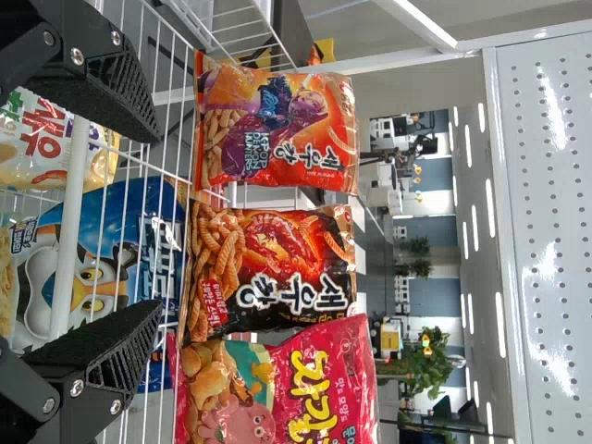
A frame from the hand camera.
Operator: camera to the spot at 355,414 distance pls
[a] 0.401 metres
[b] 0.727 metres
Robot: [a] 0.401 metres
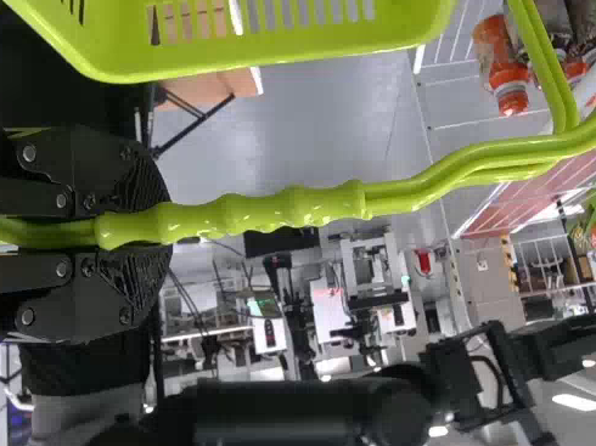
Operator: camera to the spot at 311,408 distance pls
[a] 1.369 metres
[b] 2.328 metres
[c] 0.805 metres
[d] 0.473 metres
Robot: [d] 0.473 metres
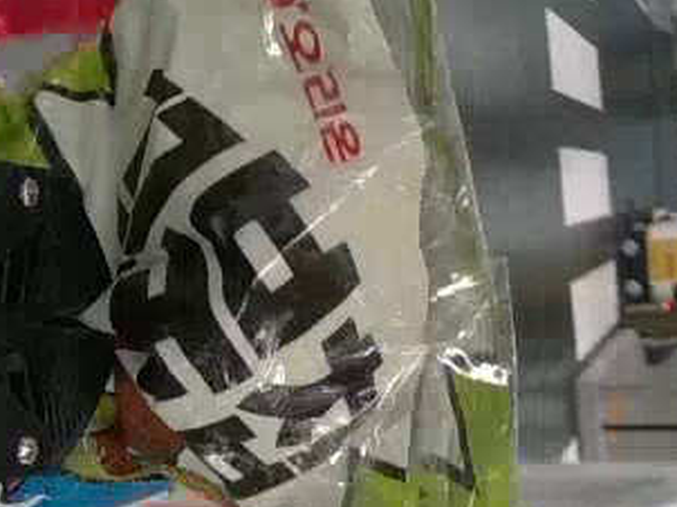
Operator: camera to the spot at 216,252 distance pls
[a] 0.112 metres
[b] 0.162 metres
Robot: [b] 0.162 metres
